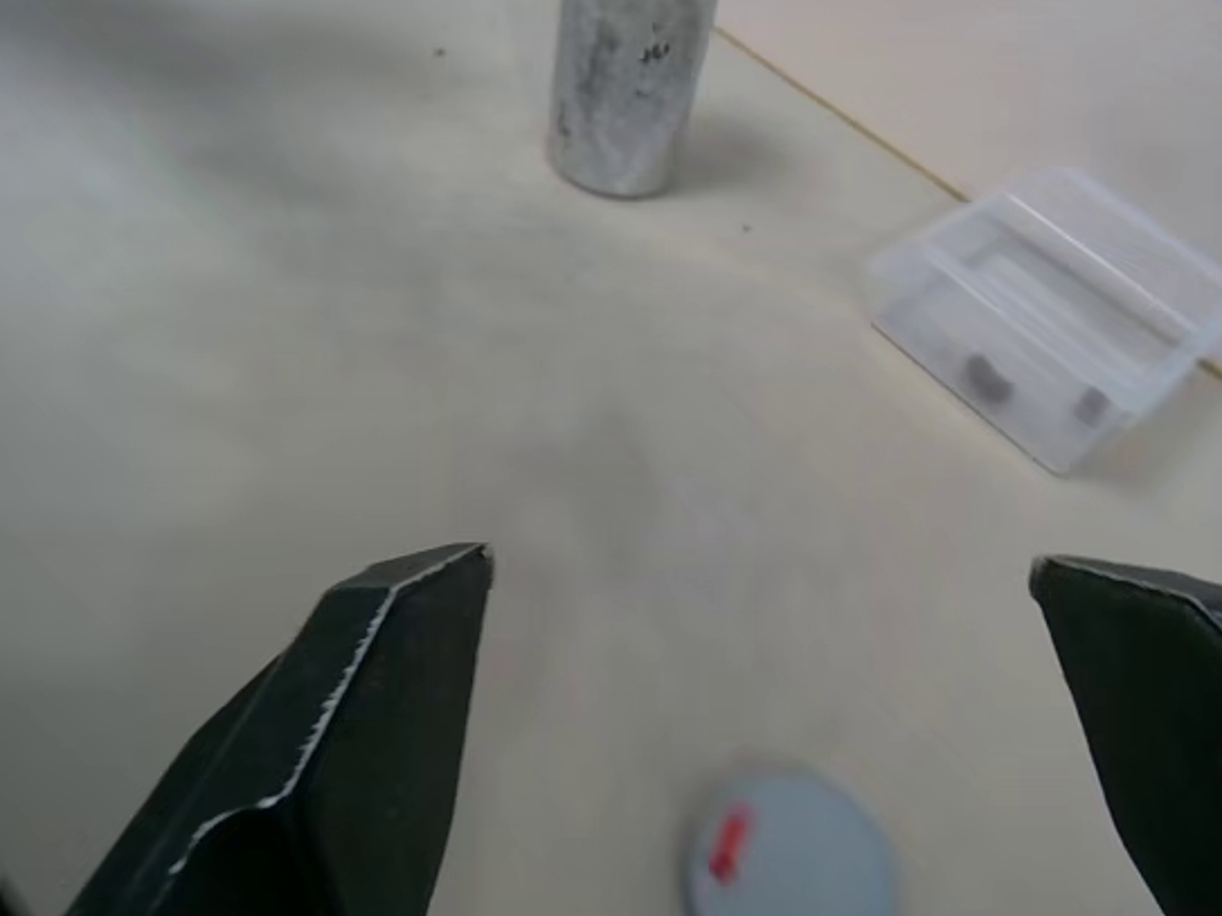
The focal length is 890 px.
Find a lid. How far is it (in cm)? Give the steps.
Pixel: (793, 874)
Endpoints: (685, 893), (894, 859)
Size in pixels = √((894 - 685)² + (893 - 859)²) = 212 px
Physical size ≈ 4.8 cm
Depth = focal length · physical size / size in pixels = 890 · 4.8 / 212 = 20.2 cm
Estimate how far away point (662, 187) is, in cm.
34.0
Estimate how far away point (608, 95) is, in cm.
30.3
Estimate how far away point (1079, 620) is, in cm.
9.4
